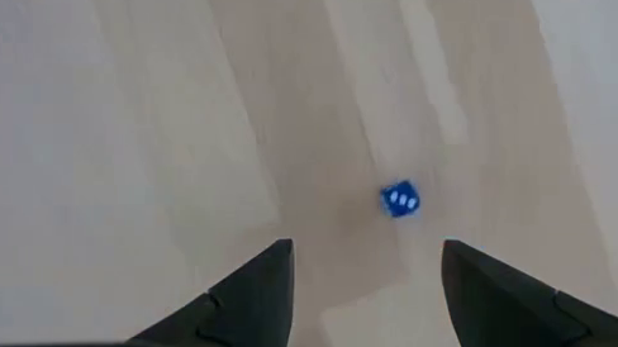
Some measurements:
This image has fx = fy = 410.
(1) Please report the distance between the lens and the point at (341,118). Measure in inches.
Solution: Roughly 7 inches.
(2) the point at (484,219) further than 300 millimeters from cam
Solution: nope
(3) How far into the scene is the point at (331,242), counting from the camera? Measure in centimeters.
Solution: The point at (331,242) sits about 19 centimeters away.
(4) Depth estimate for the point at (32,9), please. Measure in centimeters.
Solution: Somewhere near 19 centimeters.
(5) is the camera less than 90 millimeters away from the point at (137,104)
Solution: nope
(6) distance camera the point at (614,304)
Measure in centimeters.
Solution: About 19 centimeters from the camera.
